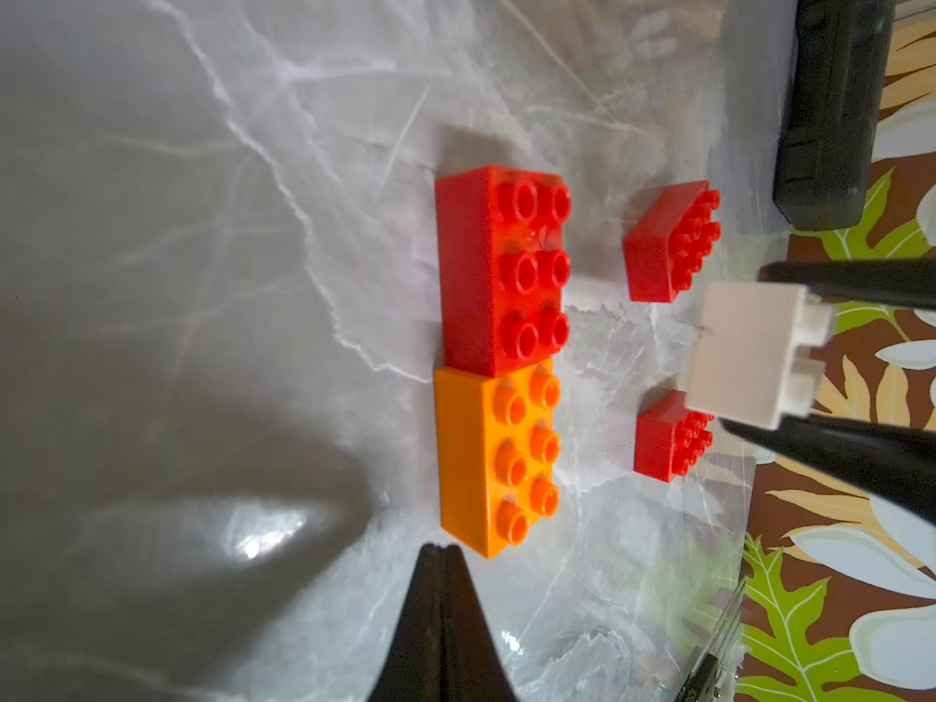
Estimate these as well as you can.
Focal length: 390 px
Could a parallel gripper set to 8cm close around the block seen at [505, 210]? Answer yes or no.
yes
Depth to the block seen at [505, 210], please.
About 9.4cm.
